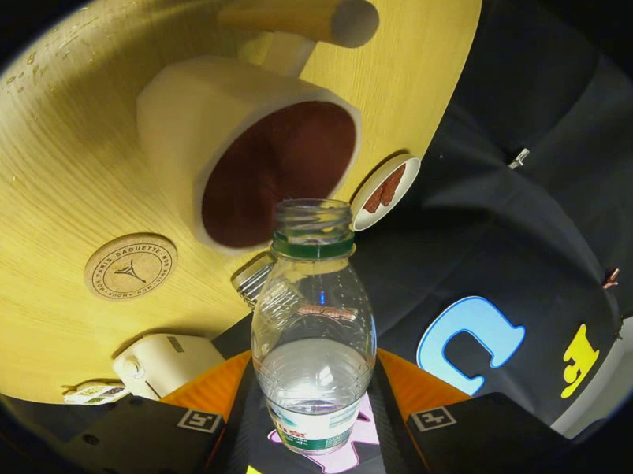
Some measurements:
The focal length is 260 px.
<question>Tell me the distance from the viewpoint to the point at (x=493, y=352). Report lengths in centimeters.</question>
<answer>Roughly 52.1 centimeters.</answer>
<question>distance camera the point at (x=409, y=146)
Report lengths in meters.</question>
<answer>I'd say 0.470 meters.</answer>
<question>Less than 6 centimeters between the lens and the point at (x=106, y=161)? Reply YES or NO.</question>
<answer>NO</answer>
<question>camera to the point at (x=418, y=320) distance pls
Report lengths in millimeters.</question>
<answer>I'd estimate 582 millimeters.</answer>
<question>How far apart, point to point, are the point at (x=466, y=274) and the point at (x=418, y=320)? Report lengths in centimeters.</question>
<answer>20.6 centimeters</answer>
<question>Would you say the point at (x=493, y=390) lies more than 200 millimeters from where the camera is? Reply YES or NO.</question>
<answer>YES</answer>
